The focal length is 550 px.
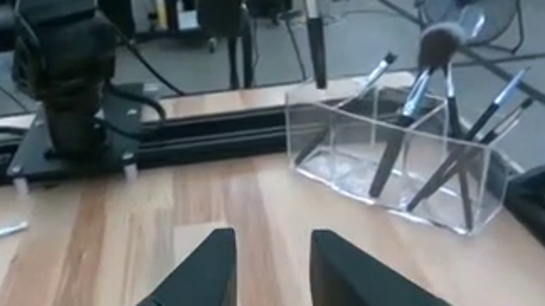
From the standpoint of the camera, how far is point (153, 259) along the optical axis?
412mm

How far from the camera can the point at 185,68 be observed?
306.2 cm

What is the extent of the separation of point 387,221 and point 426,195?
0.118 ft

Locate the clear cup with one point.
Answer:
(401,160)

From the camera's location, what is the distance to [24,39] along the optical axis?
45.2cm

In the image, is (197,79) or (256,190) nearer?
(256,190)

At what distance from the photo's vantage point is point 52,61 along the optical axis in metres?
0.451

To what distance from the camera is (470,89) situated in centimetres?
284.3

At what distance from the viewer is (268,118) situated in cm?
58.7

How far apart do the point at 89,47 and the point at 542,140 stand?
2292mm

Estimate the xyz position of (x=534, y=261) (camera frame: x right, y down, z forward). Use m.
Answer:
(0.182, 0.076, 0.401)

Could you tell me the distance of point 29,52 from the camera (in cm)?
45.4

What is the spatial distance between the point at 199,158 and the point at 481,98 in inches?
95.81

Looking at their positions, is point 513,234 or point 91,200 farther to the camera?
point 91,200

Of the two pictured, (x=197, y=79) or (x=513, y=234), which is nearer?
(x=513, y=234)

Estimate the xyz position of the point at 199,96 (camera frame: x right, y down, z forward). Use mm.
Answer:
(-93, -71, 682)

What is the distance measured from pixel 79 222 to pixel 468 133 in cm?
32.3

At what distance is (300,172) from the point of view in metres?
0.512
